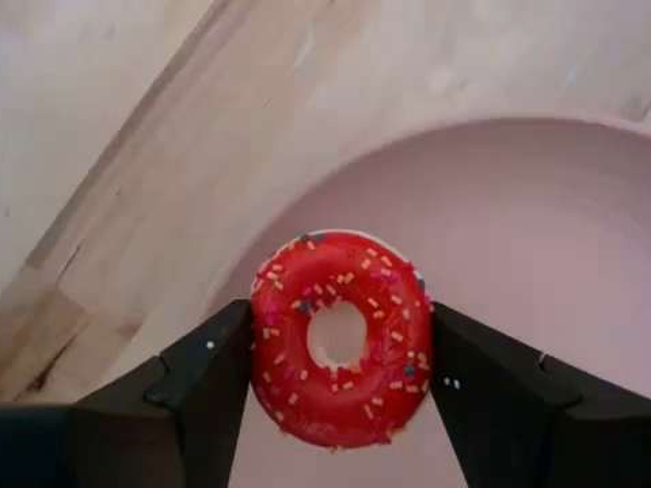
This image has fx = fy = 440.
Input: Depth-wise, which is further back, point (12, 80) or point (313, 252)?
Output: Point (12, 80)
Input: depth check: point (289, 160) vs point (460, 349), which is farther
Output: Point (289, 160)
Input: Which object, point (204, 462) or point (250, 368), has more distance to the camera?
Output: Point (250, 368)
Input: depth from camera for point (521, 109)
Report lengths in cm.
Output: Approx. 14.2 centimeters
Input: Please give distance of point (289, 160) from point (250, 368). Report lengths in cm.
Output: Approx. 7.0 centimeters
